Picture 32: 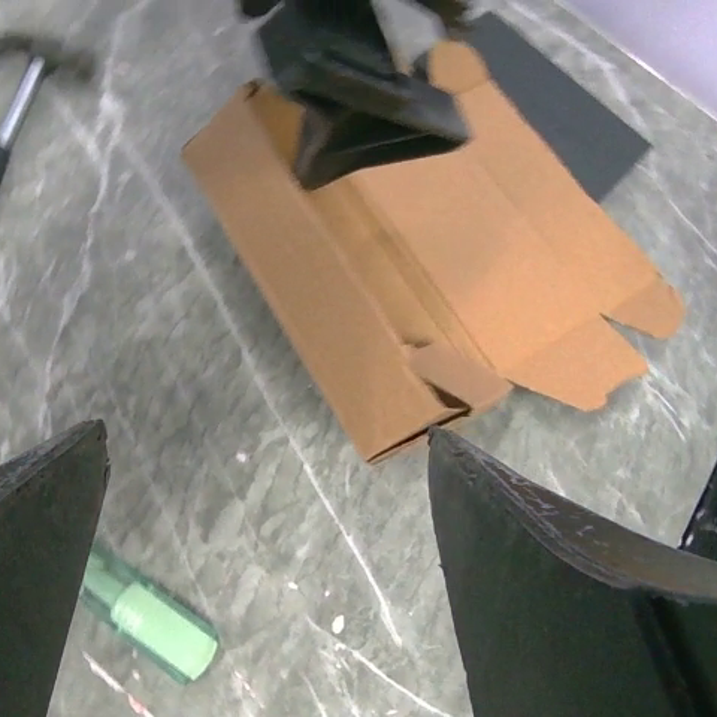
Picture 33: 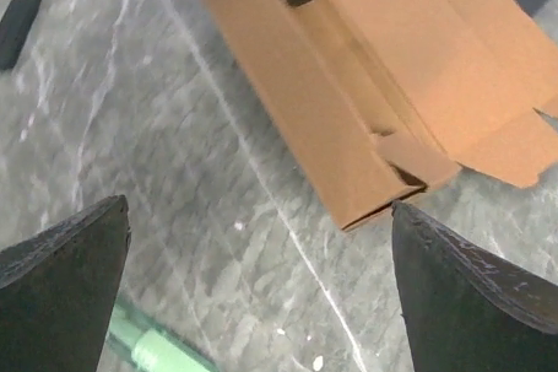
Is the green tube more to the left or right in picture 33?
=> left
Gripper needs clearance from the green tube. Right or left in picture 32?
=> right
